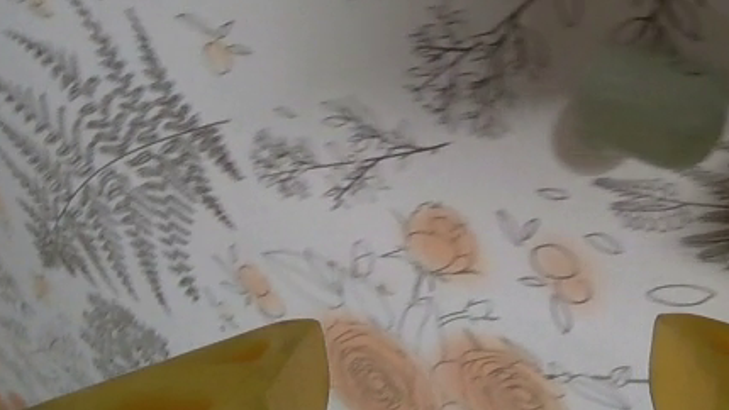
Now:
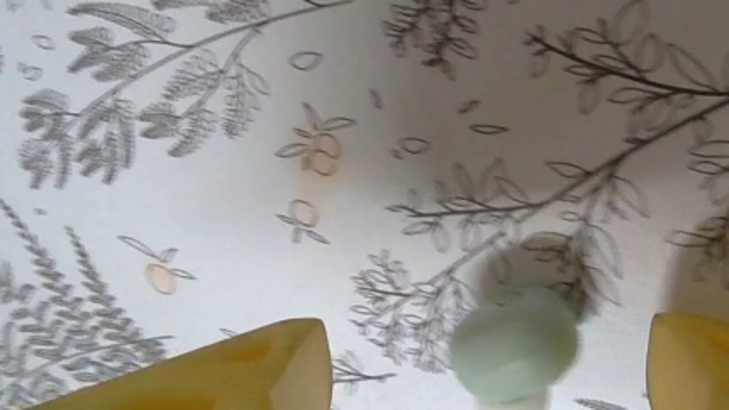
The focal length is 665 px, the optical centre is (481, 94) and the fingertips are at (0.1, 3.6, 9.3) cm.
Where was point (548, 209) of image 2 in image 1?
out of view
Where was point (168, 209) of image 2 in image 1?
out of view
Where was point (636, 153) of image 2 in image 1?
out of view
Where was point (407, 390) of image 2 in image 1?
[461, 160]
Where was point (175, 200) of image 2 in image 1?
out of view
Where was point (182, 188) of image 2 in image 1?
out of view
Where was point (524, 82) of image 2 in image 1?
out of view
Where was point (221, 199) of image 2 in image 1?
out of view
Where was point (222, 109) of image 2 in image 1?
out of view
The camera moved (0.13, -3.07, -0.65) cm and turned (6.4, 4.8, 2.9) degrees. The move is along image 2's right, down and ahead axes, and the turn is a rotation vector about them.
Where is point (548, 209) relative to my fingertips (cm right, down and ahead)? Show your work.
In image 1: out of view, so can't triangulate
Depth by eye ≈ 10.1 cm
Right of the camera = (x - centre x) * depth / focal length = (548 - 481) * 10.1 / 665 = 1.0 cm
Down from the camera = (y - centre y) * depth / focal length = (209 - 94) * 10.1 / 665 = 1.7 cm
From the fingertips = (right, down, depth) - fingertips = (1.0, 1.7, 10.1) - (0.1, 3.6, 9.3) = (0.9, -1.9, 0.8) cm
Between the fingers? maybe
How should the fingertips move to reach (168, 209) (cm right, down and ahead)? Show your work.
In image 1: out of view, so can't triangulate
Depth by eye ≈ 14.1 cm
Right of the camera = (x - centre x) * depth / focal length = (168 - 481) * 14.1 / 665 = -6.6 cm
Down from the camera = (y - centre y) * depth / focal length = (209 - 94) * 14.1 / 665 = 2.4 cm
From the fingertips = (right, down, depth) - fingertips = (-6.6, 2.4, 14.1) - (0.1, 3.6, 9.3) = (-6.7, -1.2, 4.8) cm
Between the fingers? no
